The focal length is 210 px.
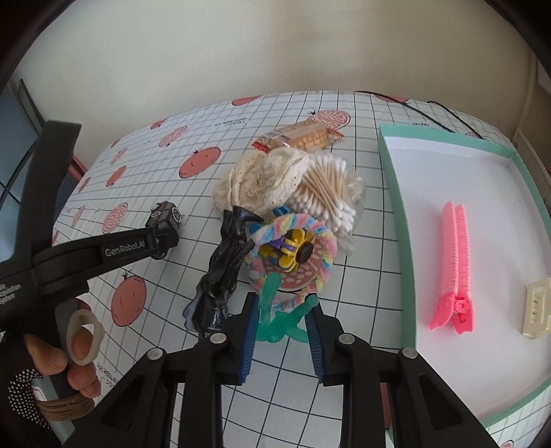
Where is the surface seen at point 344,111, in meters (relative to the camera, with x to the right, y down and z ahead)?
(0.101, -0.200, 0.268)

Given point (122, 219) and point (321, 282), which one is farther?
point (122, 219)

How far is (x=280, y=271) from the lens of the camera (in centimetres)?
16.9

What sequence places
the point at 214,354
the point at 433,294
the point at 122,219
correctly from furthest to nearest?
the point at 122,219
the point at 433,294
the point at 214,354

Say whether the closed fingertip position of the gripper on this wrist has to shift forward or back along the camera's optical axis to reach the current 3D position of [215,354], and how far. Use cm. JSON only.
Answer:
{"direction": "back", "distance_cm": 6.0}

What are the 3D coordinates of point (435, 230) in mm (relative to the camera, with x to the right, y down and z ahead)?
(138, -11, 149)

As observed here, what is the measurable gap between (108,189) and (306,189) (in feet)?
1.497

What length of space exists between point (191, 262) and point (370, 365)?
0.181m

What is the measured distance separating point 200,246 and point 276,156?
11.4 cm

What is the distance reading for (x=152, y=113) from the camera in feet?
1.701

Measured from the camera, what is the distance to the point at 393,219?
0.550ft

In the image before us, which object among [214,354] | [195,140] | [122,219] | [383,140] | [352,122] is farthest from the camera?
[195,140]

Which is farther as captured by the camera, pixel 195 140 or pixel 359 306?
pixel 195 140

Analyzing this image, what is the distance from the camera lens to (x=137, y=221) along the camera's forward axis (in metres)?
0.256

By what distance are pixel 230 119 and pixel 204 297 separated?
1.082 feet

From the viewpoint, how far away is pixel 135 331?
172 millimetres

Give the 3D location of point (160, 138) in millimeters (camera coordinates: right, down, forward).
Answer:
(-273, -242, 392)

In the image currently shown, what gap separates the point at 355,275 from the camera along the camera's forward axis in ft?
0.504

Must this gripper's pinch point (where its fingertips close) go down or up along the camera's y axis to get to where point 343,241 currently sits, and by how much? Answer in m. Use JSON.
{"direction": "up", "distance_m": 0.038}

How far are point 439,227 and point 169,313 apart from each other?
261 millimetres

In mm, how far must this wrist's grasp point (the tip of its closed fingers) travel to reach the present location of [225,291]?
38

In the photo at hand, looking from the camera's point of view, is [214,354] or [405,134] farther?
[405,134]

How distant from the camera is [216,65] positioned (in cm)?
36.1

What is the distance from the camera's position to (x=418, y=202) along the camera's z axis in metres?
0.166

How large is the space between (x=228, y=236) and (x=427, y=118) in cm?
34.4

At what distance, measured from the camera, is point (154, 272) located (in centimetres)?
20.2

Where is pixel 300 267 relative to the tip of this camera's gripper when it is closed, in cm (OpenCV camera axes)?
(1.5, -1.8, 3.2)
